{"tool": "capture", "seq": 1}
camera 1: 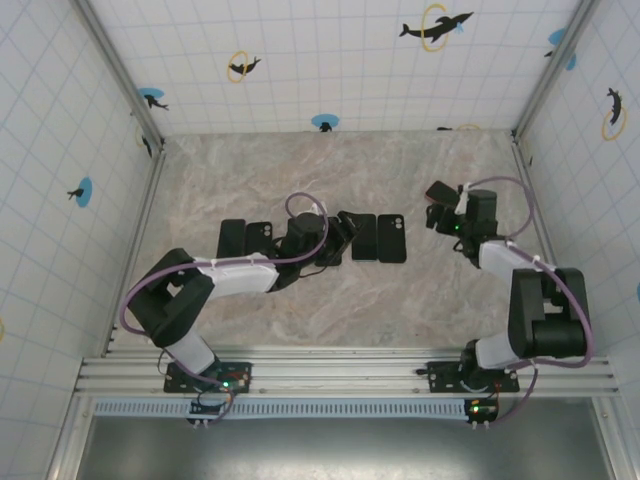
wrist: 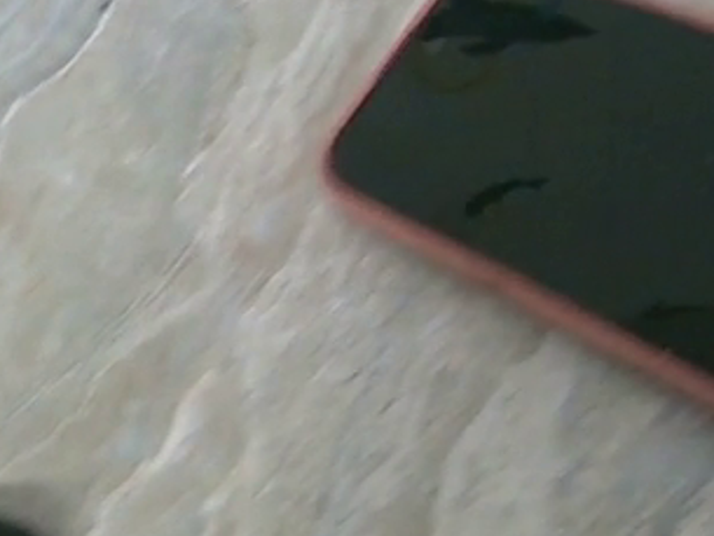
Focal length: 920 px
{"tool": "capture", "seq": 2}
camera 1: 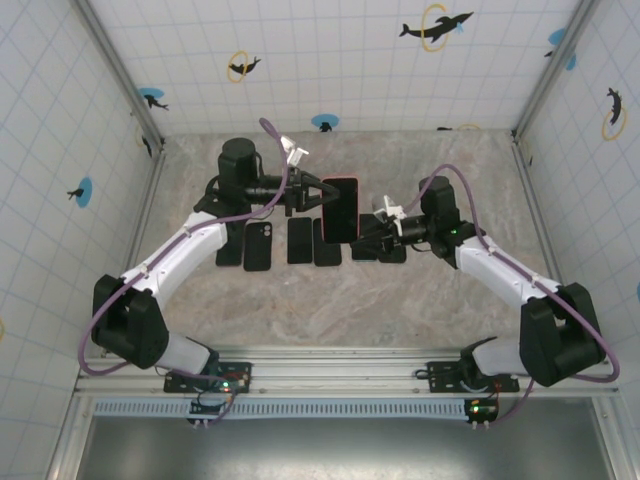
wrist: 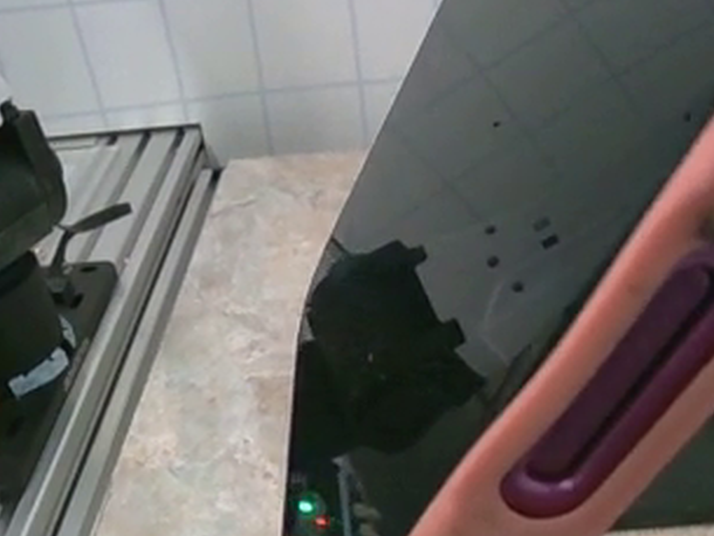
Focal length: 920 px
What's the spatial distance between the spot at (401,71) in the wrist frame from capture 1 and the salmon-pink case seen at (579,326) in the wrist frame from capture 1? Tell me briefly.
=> approx 2.9 inches
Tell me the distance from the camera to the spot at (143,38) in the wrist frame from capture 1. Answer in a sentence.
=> The camera is 10.4 inches from the spot at (143,38) in the wrist frame from capture 1.
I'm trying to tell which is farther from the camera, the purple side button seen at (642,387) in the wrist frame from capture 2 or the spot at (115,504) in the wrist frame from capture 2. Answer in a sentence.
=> I'd go with the spot at (115,504) in the wrist frame from capture 2.
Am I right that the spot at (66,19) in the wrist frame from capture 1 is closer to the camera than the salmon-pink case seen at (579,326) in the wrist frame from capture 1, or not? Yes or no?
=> No.
